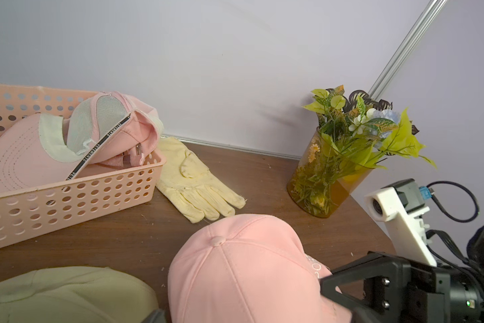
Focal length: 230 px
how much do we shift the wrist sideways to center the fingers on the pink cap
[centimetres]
0.6 cm left
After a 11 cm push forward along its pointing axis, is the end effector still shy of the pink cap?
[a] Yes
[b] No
[b]
